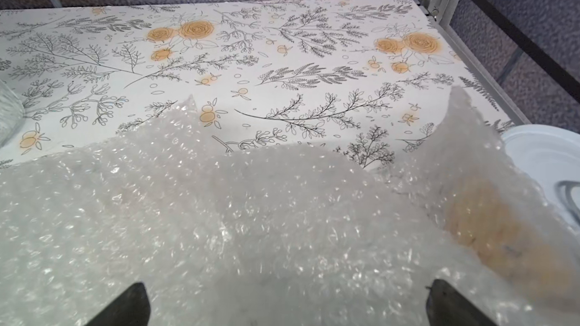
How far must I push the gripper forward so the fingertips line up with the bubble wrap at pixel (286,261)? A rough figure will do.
Looks like 6 centimeters.
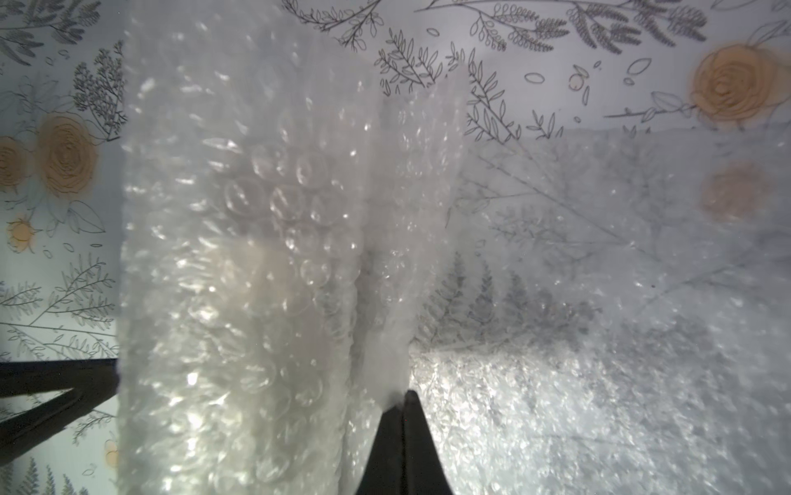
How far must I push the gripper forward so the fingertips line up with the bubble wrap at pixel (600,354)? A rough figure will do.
Looks like 3 centimeters.
